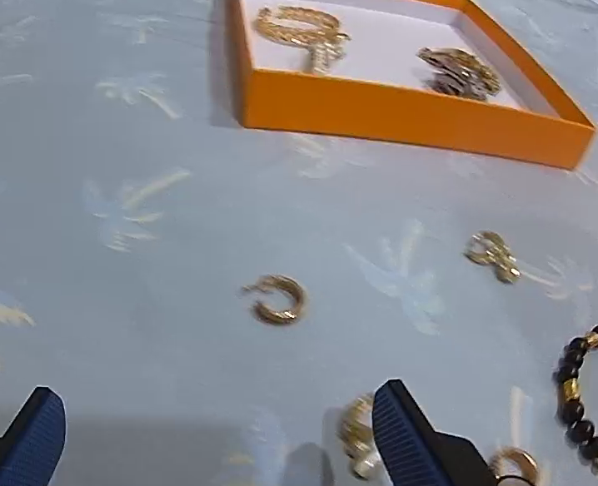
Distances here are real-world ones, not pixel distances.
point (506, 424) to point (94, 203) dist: 0.171 m
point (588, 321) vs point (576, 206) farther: point (576, 206)
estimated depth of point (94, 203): 0.187 m
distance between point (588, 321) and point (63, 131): 0.252 m
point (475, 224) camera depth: 0.225 m
